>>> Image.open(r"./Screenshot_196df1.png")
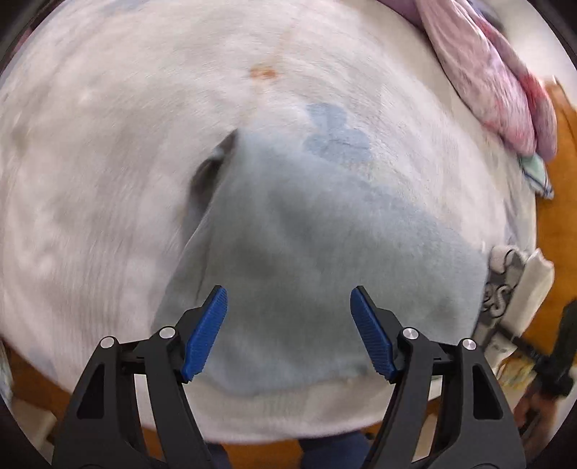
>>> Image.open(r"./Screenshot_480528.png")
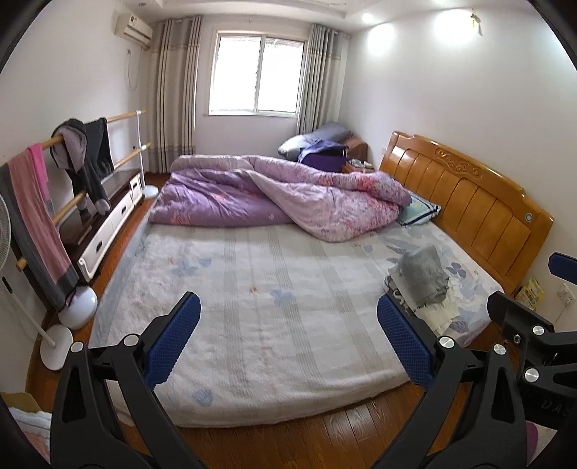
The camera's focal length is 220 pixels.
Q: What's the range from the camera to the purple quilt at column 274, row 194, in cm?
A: around 127 cm
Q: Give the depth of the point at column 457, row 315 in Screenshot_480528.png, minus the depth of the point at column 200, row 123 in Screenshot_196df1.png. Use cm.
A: 51 cm
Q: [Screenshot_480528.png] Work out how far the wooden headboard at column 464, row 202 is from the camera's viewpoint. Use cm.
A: around 124 cm
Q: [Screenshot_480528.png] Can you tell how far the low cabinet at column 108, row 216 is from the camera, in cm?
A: around 143 cm
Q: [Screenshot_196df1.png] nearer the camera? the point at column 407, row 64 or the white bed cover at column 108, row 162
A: the white bed cover at column 108, row 162
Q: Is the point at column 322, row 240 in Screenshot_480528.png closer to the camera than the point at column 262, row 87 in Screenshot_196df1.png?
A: no
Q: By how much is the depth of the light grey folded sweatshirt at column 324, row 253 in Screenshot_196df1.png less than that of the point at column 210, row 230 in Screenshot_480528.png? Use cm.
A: 94 cm
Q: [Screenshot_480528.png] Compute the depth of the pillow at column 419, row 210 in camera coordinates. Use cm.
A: around 147 cm
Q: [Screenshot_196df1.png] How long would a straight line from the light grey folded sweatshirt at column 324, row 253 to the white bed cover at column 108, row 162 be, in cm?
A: around 23 cm
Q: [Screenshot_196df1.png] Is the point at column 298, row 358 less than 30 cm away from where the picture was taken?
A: yes
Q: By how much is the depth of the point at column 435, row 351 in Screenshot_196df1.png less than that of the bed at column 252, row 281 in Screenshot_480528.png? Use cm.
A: 82 cm
